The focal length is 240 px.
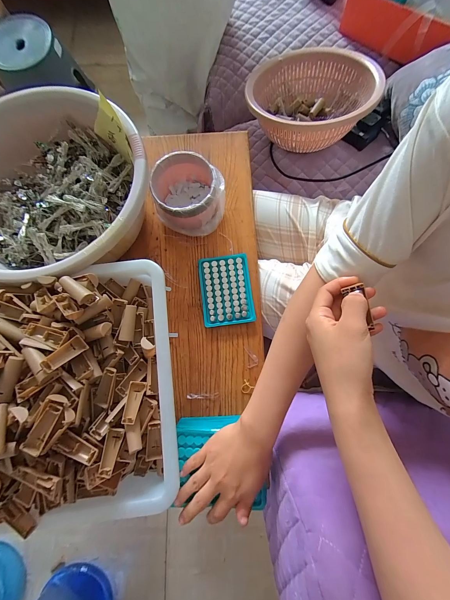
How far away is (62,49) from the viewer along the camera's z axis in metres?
0.88

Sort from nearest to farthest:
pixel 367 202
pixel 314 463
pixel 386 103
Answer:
1. pixel 367 202
2. pixel 314 463
3. pixel 386 103

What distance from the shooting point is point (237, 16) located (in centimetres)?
64.7

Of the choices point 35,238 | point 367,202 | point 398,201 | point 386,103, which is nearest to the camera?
point 398,201

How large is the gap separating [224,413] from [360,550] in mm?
251

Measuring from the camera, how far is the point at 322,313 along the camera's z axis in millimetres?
234

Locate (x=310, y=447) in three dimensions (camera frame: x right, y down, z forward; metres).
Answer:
(0.113, 0.192, 0.319)

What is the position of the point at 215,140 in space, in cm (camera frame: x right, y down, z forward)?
(-1.9, -35.0, 50.8)

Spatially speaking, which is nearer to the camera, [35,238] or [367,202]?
[367,202]

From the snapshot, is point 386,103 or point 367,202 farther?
point 386,103

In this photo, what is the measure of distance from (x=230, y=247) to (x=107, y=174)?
0.833 feet

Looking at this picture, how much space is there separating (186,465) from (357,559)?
0.20 metres

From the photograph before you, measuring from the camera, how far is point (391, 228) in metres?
0.22

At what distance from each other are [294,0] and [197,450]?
1117 mm

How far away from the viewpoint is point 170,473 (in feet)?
1.03

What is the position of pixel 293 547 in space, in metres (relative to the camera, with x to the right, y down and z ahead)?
(0.068, 0.247, 0.247)

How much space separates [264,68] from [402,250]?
1.885 ft

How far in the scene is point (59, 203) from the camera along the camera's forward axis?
1.272 feet

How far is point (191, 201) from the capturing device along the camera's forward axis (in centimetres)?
48.1

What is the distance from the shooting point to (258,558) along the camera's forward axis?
862mm

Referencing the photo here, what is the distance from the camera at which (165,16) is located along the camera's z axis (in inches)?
25.00

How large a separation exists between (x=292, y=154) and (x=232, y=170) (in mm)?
187

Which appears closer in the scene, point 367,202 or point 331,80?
point 367,202
